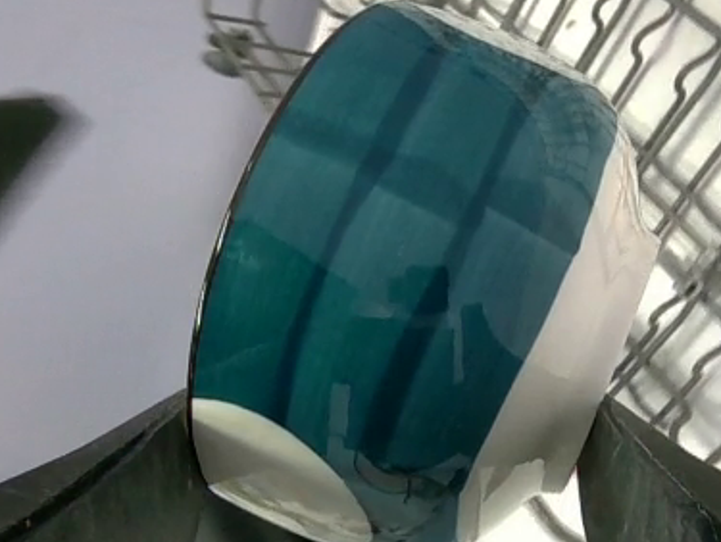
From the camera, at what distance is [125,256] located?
65.4 cm

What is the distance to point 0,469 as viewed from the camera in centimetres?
73.5

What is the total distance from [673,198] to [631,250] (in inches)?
8.57

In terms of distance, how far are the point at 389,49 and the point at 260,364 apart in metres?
0.06

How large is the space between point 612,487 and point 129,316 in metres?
0.63

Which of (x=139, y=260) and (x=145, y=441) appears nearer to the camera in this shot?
(x=145, y=441)

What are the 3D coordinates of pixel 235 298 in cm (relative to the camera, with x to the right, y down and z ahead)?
(-1.9, 0.4, 11.9)

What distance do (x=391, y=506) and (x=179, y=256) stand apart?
585mm

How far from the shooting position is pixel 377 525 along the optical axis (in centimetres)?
12.5

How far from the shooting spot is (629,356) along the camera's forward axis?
0.34m

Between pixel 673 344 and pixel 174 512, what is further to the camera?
pixel 673 344

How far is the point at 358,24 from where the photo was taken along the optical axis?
0.431 ft

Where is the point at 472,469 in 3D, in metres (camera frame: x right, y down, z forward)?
(0.018, 0.032, 0.119)

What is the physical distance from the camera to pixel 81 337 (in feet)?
2.24

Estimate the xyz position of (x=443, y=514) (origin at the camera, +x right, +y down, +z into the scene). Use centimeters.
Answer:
(1.4, 4.1, 12.3)

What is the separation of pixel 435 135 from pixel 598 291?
0.122 feet

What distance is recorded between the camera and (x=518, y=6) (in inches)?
15.41

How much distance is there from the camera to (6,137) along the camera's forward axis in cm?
25.4

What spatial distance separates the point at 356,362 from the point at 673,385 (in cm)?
26.2

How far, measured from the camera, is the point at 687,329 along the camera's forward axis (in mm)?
321

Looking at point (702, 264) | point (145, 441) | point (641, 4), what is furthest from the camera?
point (641, 4)

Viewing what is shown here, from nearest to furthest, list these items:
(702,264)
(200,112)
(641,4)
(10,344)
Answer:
1. (702,264)
2. (641,4)
3. (200,112)
4. (10,344)

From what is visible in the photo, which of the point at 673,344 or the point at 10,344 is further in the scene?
the point at 10,344
